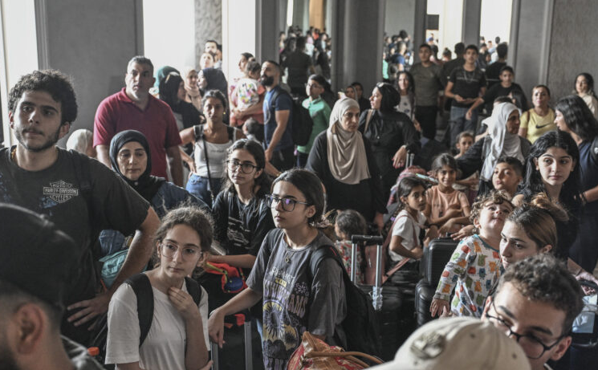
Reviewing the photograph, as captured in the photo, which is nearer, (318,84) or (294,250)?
(294,250)

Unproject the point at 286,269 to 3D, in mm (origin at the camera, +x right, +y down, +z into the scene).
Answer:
(-57, 374, 2955)

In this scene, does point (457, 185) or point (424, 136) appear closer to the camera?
point (457, 185)

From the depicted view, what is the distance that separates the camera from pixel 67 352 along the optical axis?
1273 mm

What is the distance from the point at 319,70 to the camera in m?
16.0

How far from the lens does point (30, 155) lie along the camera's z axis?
250 centimetres

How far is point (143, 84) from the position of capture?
205 inches

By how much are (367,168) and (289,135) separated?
1.75 metres

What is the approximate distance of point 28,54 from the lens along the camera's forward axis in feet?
20.0

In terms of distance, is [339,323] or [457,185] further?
[457,185]

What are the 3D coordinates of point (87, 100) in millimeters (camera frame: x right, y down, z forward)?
(-2058, -818, 6459)

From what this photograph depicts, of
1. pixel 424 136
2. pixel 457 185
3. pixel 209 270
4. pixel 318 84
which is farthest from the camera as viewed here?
pixel 424 136

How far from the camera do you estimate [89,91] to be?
647 cm

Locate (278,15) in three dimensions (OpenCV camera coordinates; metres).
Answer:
(-0.33, -2.69, 10.58)

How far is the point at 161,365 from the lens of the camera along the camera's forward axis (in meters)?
2.64

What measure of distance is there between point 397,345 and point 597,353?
1.31 m

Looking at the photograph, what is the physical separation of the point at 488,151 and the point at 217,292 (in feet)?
12.1

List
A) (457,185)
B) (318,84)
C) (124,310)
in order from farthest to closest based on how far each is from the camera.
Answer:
(318,84) → (457,185) → (124,310)

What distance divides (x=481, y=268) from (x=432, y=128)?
8.58 metres

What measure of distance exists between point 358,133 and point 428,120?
5.78m

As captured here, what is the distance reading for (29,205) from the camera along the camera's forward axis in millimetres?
2488

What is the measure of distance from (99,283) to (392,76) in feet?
51.2

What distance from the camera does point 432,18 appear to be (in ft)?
69.8
